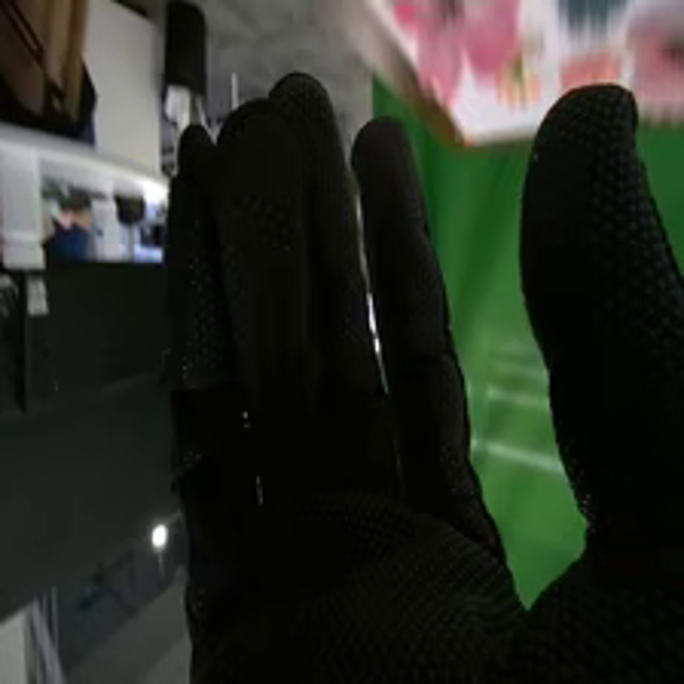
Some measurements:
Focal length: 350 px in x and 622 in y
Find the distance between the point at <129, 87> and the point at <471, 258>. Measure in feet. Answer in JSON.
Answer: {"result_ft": 5.6}
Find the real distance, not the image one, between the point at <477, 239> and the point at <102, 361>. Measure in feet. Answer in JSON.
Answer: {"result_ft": 3.9}
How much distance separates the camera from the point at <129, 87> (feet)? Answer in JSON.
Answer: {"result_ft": 5.7}
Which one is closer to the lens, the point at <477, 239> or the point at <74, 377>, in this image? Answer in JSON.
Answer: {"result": "point at <74, 377>"}
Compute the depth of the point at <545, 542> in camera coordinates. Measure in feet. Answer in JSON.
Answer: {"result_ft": 4.1}
